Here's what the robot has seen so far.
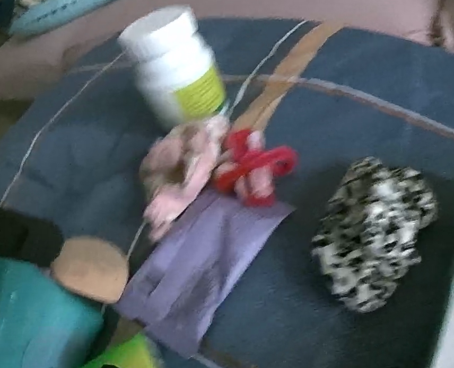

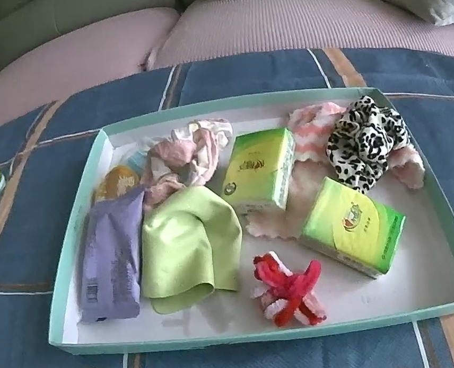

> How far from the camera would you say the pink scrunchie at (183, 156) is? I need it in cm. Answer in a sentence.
The pink scrunchie at (183, 156) sits about 23.8 centimeters away.
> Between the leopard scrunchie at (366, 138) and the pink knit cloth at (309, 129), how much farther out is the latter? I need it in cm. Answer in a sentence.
It's 4.1 centimeters deeper.
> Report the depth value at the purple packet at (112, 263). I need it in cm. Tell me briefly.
22.5 centimeters, roughly.
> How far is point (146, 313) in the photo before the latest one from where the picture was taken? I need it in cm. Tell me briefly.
Somewhere near 16.1 centimeters.
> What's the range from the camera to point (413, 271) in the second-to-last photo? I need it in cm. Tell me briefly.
Depth: 14.8 centimeters.
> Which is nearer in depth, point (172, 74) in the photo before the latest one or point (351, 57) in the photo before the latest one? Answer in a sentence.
It looks like point (172, 74) in the photo before the latest one is nearer.
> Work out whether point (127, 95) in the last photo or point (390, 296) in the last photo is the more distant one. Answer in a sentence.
Point (127, 95) in the last photo lies farther out.
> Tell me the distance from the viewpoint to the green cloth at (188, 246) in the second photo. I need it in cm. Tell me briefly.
Somewhere near 22.4 centimeters.
